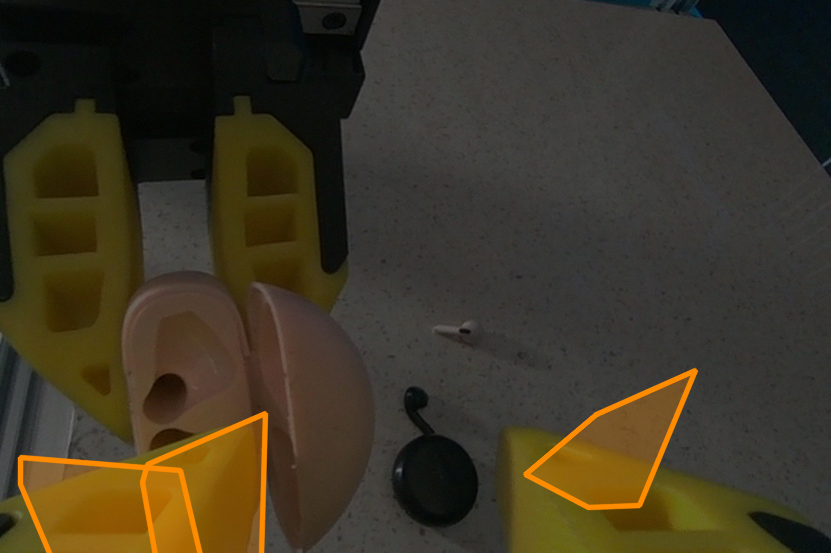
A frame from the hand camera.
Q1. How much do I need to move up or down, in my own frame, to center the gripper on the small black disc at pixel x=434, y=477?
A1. 0.183 metres down

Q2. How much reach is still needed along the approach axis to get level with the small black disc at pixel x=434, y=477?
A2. 0.156 metres

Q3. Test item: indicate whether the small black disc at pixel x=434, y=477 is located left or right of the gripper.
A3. right

